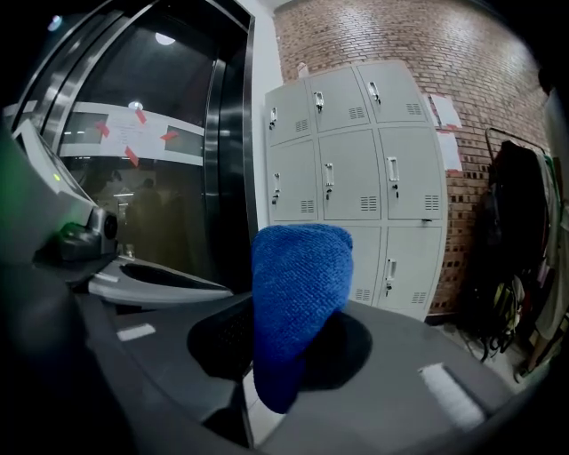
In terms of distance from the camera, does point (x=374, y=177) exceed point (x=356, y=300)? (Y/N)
N.
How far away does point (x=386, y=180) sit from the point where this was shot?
Approximately 48.5 centimetres.
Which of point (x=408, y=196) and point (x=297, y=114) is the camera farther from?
Point (x=297, y=114).
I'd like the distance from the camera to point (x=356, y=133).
Approximately 51.3 centimetres.
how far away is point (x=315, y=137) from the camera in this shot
Approximately 60.8 centimetres.
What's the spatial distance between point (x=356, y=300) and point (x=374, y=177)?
Approximately 60.9 centimetres.
